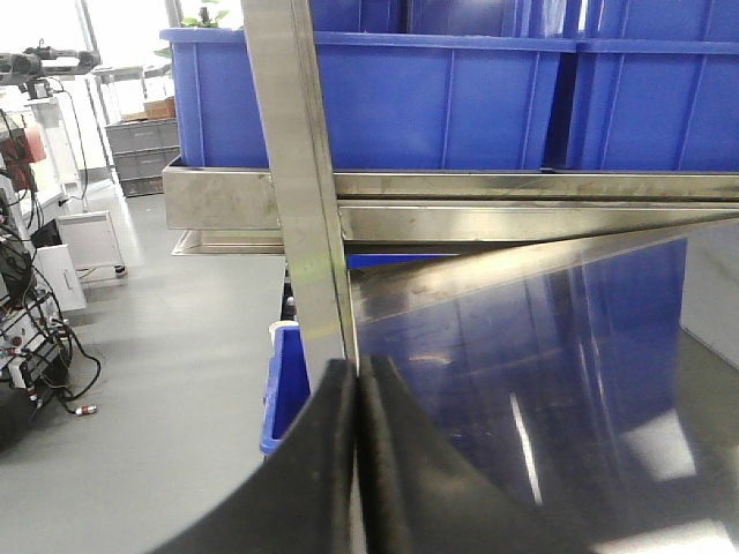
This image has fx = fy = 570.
**Is the brushed steel post at pixel 295,173 nearer the camera than the point at 296,468, or is it the reverse?**
The point at 296,468.

**At what distance from the camera does the steel shelf rail at pixel 520,208 appear in mm?**
642 mm.

**distance camera the point at 90,301
In mm, please.**
2575 mm.

